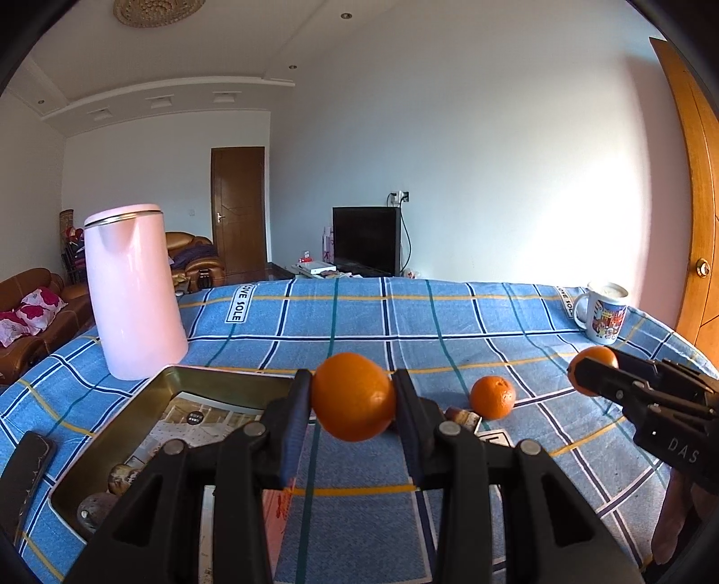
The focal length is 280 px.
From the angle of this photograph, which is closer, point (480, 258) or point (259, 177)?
point (480, 258)

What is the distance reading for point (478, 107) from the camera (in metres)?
1.060

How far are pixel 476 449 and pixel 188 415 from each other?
0.845ft

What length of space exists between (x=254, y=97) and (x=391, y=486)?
447.1cm

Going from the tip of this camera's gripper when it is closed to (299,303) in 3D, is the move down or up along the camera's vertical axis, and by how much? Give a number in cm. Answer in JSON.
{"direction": "up", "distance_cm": 4.0}

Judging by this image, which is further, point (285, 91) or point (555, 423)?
point (285, 91)

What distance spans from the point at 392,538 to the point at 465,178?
5.125ft

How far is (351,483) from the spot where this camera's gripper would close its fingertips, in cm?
10.2

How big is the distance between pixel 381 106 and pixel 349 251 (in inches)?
46.68

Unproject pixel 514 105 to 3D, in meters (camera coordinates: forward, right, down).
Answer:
(0.894, 0.800, -0.990)

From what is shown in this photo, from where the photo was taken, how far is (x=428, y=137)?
55.30 inches

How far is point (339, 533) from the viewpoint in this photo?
13.0 cm

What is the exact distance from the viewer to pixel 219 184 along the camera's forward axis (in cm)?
358.1

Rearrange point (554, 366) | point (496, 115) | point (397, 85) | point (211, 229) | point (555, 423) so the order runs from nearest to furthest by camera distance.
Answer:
point (555, 423), point (554, 366), point (496, 115), point (397, 85), point (211, 229)

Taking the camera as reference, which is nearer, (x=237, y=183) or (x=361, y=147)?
(x=361, y=147)

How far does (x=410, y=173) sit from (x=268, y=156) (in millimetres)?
3256

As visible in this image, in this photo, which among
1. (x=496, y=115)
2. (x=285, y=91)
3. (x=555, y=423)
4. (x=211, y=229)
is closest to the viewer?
(x=555, y=423)

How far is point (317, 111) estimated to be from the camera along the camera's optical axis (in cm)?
240.9

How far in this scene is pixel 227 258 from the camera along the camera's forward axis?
13.132 ft

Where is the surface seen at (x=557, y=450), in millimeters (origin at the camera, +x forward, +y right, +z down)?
(169, 184, 128)

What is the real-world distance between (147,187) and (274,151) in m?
2.031

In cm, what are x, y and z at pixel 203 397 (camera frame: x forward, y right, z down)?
(24.3, -15.3, 9.3)

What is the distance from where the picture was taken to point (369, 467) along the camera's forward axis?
0.185 meters

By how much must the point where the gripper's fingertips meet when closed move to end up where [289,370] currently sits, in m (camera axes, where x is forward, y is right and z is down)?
(0.183, -0.074, 0.040)

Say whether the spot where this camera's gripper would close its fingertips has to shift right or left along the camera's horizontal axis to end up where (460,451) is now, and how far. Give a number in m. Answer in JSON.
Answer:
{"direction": "right", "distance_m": 0.031}

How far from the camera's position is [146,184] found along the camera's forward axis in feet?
9.373

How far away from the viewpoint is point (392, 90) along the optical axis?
1511 millimetres
